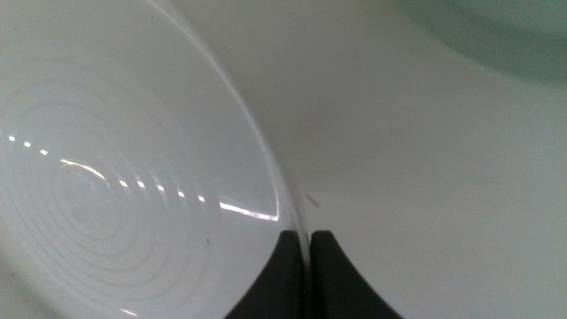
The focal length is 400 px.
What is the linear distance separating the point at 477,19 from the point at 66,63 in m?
0.16

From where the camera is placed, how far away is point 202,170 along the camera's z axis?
0.421ft

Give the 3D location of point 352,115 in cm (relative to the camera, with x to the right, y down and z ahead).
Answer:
(3.7, -2.2, 19.6)

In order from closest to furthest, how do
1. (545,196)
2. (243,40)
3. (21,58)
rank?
(21,58) < (545,196) < (243,40)

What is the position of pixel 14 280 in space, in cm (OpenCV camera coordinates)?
(-10.8, 4.9, 16.5)

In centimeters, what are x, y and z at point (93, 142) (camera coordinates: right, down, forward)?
(-6.1, -0.6, 13.3)

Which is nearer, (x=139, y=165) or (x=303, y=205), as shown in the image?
(x=139, y=165)

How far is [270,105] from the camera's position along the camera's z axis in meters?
0.21

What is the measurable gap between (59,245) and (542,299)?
0.684 ft

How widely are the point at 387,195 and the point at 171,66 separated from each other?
0.408ft

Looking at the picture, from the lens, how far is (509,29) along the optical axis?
170mm

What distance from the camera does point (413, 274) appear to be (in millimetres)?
200

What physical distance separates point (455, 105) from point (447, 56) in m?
0.02

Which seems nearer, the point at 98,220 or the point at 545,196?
the point at 98,220

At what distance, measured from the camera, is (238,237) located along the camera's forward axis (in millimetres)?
132

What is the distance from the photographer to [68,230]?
146 millimetres

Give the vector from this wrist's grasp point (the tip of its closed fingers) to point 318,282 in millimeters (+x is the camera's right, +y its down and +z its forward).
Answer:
(2, -3, -23)

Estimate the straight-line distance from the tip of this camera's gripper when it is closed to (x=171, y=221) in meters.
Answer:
0.05

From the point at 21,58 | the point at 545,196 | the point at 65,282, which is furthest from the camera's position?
the point at 545,196

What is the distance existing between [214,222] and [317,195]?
0.09 meters

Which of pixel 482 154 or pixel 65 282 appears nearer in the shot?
pixel 65 282

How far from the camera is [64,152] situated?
13.6cm

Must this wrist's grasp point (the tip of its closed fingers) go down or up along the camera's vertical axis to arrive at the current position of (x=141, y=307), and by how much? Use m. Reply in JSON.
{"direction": "down", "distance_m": 0.022}

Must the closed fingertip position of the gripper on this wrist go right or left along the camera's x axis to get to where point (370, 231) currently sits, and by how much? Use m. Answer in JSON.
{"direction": "right", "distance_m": 0.040}

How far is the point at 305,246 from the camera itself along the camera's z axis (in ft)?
0.39

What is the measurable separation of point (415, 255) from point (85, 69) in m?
0.17

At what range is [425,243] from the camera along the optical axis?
0.20 meters
